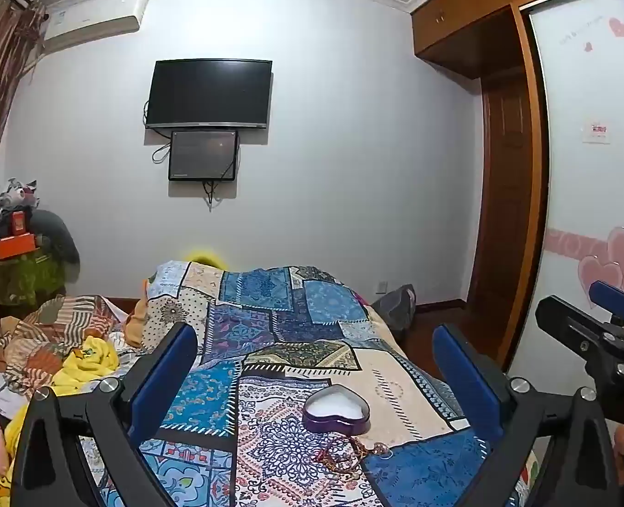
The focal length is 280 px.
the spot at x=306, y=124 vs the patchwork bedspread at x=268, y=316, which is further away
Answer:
spot at x=306, y=124
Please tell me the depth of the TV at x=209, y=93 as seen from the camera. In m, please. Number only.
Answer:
1.36
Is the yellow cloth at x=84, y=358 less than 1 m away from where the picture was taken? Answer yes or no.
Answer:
Yes
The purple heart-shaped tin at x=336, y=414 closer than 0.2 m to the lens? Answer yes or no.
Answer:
No
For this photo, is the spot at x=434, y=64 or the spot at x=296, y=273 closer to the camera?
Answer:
spot at x=296, y=273
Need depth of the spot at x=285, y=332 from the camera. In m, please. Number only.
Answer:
0.82
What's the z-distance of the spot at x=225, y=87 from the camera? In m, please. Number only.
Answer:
1.37
